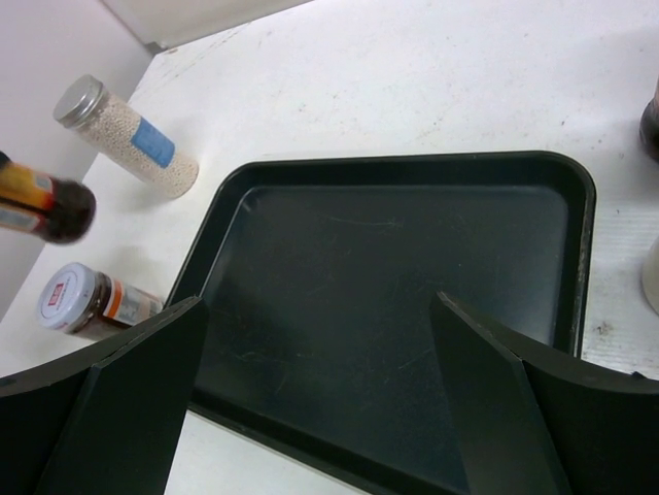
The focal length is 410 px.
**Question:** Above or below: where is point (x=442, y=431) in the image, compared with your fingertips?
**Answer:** Below.

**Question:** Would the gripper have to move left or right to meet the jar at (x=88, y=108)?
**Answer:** Left.

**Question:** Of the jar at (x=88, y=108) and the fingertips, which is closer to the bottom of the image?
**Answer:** The fingertips.

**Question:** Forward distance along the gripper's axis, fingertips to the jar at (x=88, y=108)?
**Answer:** 28.0cm.

